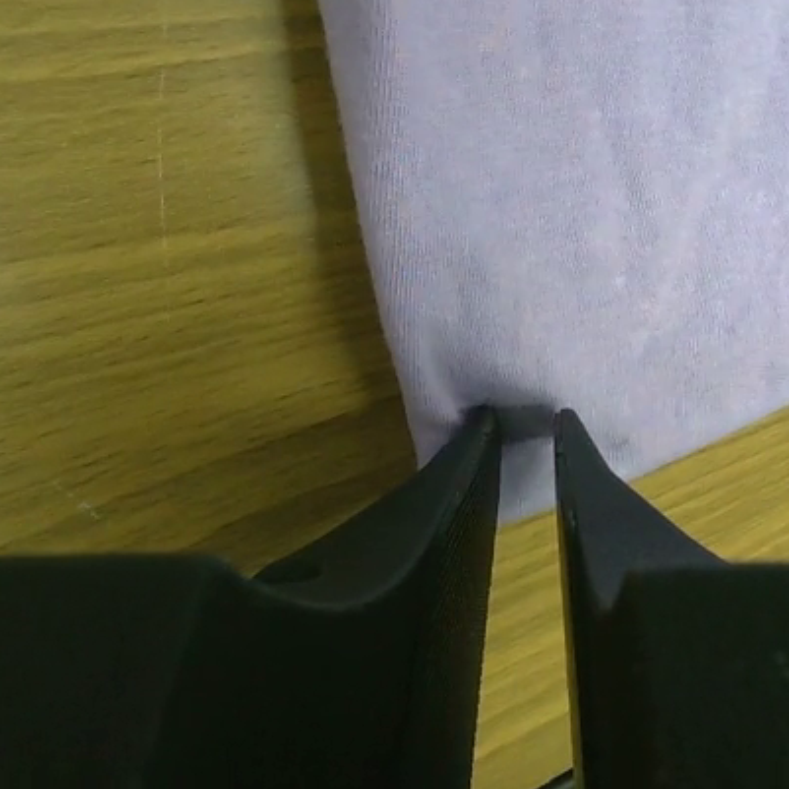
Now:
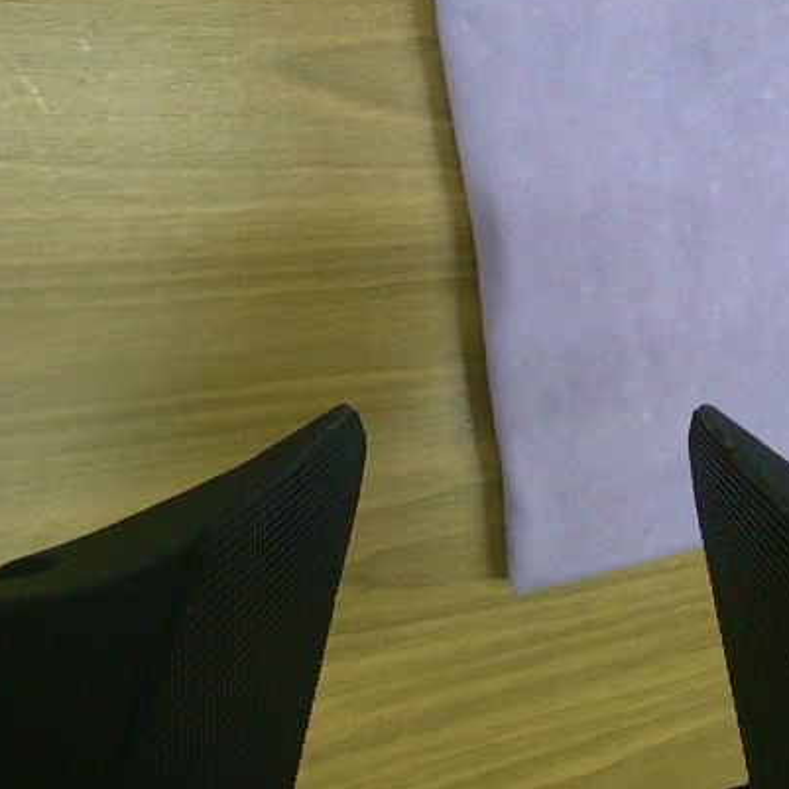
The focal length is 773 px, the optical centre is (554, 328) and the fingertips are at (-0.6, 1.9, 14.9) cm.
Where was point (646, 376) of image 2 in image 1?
[624, 219]
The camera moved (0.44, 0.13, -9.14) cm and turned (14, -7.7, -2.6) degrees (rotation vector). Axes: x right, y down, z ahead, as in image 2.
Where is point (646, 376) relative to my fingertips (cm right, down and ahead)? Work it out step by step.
In image 1: (624, 219)
Lens distortion: small
Corrected for the turn = (624, 219) rotated by (-14, 7.7, 2.6) degrees = (731, 415)
Shift in x = 731 − 646 = 85 px
Pixels from centre = 731 − 554 = 177 px
Depth = (focal length × move right − pixels from centre × move ahead) ÷ shift = (773 × 0.44 − 177 × (-9.14)) ÷ 85 = (340.12 − (-1617.78)) ÷ 85 = 1957.9 ÷ 85 = 23.0 cm
Right of the camera = (x − centre x) × depth ÷ focal length = (646 − 554) × 23.0 ÷ 773 = 2.7 cm
Down from the camera = (y − centre y) × depth ÷ focal length = (376 − 328) × 23.0 ÷ 773 = 1.4 cm
Offset = (right, down, depth) − fingertips = (2.7, 1.4, 23.0) − (-0.6, 1.9, 14.9) = (3.3, -0.5, 8.1) cm
Would the fingertips close on that exact spot? no
